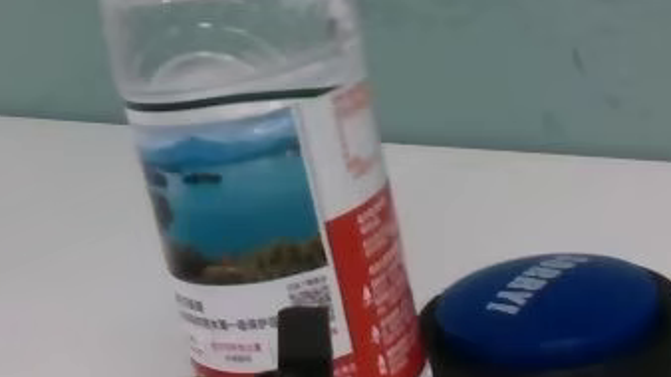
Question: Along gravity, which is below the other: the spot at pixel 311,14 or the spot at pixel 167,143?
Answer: spot at pixel 167,143

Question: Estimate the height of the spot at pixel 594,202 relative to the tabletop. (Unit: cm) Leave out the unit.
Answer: 0.0

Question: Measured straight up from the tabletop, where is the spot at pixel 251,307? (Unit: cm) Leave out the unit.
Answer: 7.6

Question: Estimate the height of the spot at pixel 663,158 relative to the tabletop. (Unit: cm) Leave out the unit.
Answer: 0.0

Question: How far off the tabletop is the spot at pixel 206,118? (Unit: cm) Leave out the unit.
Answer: 12.4

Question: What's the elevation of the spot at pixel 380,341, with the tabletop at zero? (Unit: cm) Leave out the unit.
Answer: 5.6

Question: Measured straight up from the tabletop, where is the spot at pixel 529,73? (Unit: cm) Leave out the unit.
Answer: 4.0

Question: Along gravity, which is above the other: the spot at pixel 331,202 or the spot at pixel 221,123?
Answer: spot at pixel 221,123

